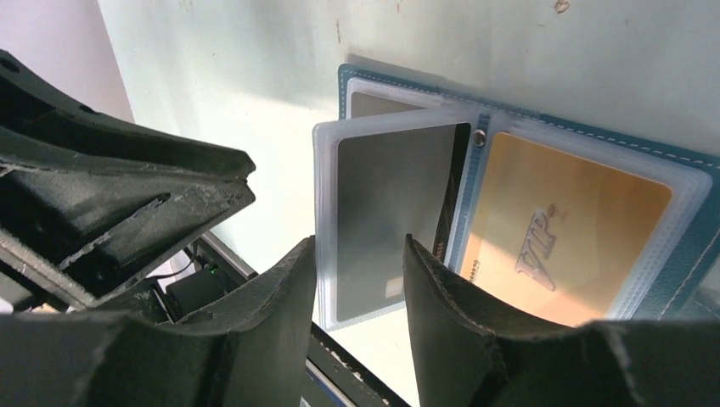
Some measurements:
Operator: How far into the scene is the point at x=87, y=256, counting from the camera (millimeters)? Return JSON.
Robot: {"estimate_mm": 155}
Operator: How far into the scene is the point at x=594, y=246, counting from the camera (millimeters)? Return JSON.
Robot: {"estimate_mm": 116}
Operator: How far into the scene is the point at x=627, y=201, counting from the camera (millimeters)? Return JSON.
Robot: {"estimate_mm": 106}
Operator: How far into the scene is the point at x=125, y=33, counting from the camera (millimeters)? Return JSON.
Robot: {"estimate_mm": 436}
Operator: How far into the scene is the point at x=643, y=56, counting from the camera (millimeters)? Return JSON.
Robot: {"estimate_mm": 101}
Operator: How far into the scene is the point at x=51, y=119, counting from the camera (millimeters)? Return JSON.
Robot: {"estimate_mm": 161}
